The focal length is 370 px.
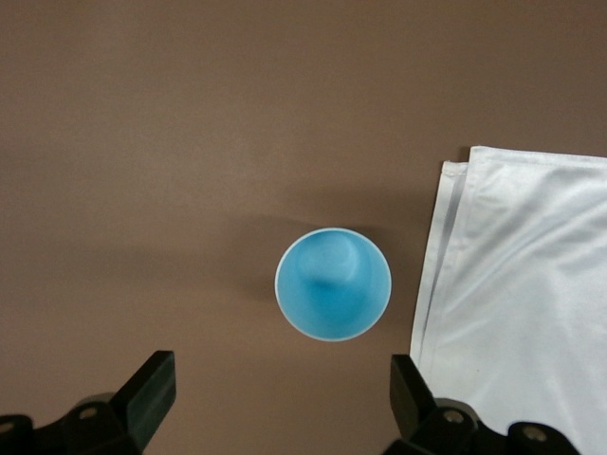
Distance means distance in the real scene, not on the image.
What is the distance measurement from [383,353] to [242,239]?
16.4 cm

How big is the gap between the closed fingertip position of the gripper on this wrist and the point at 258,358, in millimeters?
186

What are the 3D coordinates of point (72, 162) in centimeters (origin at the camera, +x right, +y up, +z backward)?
(-20.5, 6.1, -32.0)

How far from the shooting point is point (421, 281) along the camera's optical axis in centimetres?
32.5

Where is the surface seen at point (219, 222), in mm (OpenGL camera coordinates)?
(-76, 8, -324)

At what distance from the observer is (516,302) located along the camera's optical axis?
32.2cm

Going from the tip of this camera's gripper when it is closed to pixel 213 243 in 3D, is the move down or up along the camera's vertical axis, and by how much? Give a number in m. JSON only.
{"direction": "up", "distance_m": 0.052}

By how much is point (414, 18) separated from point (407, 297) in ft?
0.770

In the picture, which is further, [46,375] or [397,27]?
[46,375]

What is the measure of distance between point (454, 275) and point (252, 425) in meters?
0.233

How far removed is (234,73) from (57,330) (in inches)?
11.21

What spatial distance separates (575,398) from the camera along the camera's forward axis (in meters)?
0.332

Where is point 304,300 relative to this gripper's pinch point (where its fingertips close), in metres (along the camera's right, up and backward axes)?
(0.009, 0.006, -0.134)

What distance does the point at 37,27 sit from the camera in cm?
30.7

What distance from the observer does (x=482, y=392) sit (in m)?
0.334

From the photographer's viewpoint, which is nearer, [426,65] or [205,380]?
[426,65]

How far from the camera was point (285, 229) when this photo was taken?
0.323 m

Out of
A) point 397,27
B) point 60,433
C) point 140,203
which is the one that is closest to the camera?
point 60,433

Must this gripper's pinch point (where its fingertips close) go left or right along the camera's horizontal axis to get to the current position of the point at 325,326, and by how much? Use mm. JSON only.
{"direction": "right", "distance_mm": 24}

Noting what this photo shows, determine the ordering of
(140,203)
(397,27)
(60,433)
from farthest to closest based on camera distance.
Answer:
(140,203) → (397,27) → (60,433)

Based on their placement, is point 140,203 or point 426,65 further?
point 140,203

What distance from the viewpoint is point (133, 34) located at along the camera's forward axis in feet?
1.005

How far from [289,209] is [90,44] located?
0.219 m

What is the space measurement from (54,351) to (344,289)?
27.7 cm

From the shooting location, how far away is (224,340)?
33.7cm

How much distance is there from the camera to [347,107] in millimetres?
308

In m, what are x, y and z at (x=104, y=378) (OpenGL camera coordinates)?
(-0.190, -0.139, -0.344)
